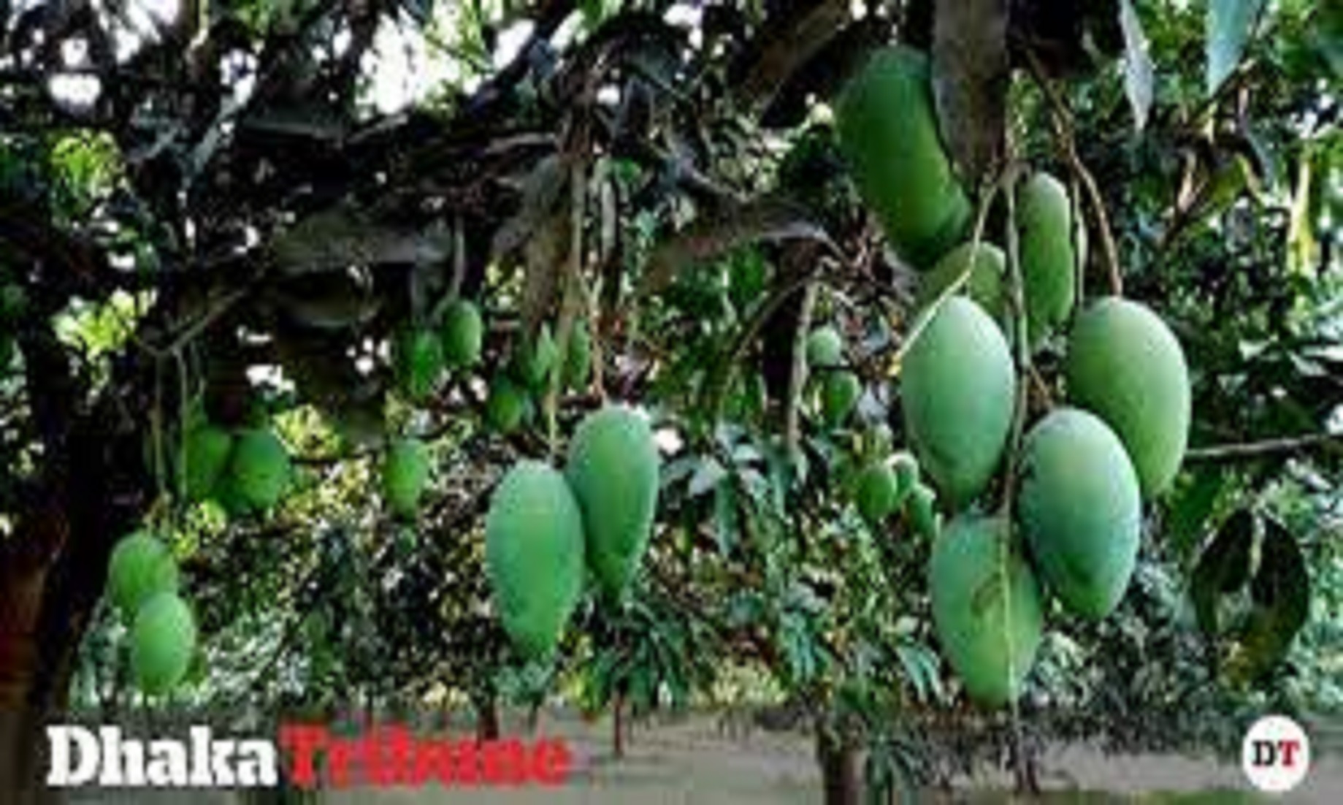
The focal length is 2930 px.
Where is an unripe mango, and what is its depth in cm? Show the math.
Pixel: (903, 156)
Edge pixels: (873, 54), (932, 264)
Apparent size = sqrt((932 - 873)**2 + (264 - 54)**2) = 218 px
Real size ~ 11.3 cm
Distance = focal length * real size / apparent size = 2930 * 11.3 / 218 = 151.9 cm
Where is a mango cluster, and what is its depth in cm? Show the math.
Pixel: (981, 391)
Edge pixels: (916, 52), (1018, 692)
Apparent size = sqrt((1018 - 916)**2 + (692 - 52)**2) = 648 px
Real size ~ 31.8 cm
Distance = focal length * real size / apparent size = 2930 * 31.8 / 648 = 143.8 cm
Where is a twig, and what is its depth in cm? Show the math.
Pixel: (1080, 174)
Edge pixels: (1032, 52), (1123, 294)
Apparent size = sqrt((1123 - 1032)**2 + (294 - 52)**2) = 259 px
Real size ~ 13.4 cm
Distance = focal length * real size / apparent size = 2930 * 13.4 / 259 = 151.6 cm
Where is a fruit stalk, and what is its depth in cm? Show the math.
Pixel: (1014, 429)
Edge pixels: (1014, 160), (1019, 768)
Apparent size = sqrt((1019 - 1014)**2 + (768 - 160)**2) = 608 px
Real size ~ 30.3 cm
Distance = focal length * real size / apparent size = 2930 * 30.3 / 608 = 146.0 cm
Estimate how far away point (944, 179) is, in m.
1.500
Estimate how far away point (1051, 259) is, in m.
1.544
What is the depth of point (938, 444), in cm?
141.4
